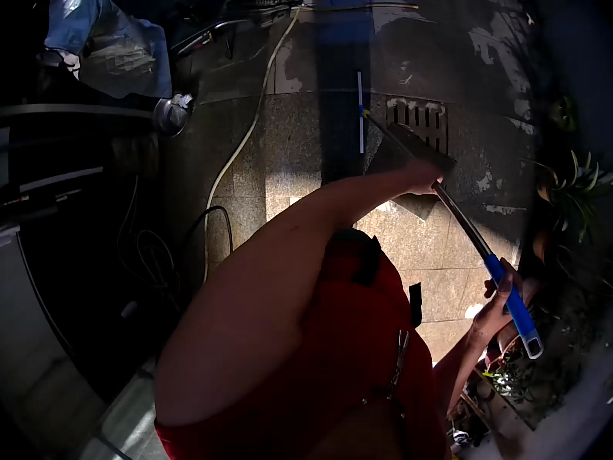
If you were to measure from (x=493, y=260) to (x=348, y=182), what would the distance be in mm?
275

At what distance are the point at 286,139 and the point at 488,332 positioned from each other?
128.1cm

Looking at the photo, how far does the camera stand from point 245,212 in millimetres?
1413

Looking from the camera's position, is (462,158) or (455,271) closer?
(462,158)

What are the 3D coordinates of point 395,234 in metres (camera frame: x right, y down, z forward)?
(0.543, 0.033, 1.366)

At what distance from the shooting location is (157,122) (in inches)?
49.01

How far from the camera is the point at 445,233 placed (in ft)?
4.336

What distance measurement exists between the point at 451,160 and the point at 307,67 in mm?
1022

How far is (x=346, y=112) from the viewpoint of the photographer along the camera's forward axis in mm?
1164

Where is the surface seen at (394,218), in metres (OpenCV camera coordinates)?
(0.519, -0.062, 1.331)

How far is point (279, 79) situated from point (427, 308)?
5.937 ft

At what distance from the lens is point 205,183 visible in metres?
1.388

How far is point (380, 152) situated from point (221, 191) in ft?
3.245

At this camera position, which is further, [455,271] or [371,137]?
[455,271]

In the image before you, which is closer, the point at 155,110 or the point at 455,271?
the point at 155,110

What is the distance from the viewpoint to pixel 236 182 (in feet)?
4.518

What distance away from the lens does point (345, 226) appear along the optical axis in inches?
19.88

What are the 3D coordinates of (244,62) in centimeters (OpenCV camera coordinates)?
(-39.8, -104.4, 116.7)

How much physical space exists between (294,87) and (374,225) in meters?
0.935

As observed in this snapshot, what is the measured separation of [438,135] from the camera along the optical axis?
1145 mm

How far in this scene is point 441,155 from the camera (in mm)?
1180
